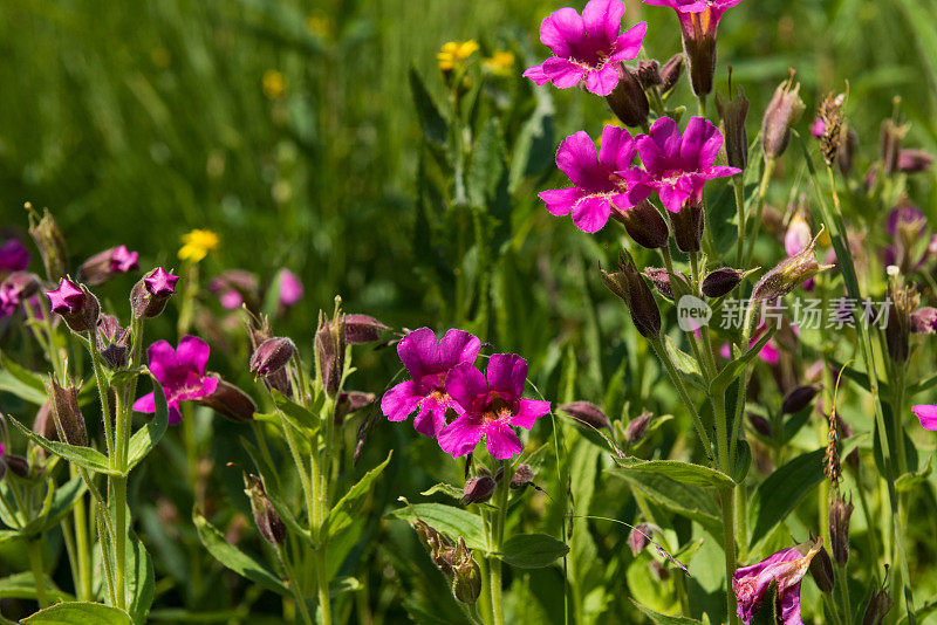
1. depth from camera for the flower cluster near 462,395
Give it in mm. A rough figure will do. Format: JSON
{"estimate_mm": 356}
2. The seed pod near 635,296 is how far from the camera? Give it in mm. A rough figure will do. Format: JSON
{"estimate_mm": 364}
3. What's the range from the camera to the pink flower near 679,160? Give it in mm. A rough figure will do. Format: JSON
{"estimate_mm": 356}
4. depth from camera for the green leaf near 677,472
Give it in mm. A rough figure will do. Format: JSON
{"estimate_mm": 364}
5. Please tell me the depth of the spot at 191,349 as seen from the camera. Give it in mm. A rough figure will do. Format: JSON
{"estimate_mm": 412}
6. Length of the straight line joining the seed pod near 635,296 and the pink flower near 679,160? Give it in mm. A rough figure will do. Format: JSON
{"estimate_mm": 37}
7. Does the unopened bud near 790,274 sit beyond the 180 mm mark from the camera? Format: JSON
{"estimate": true}
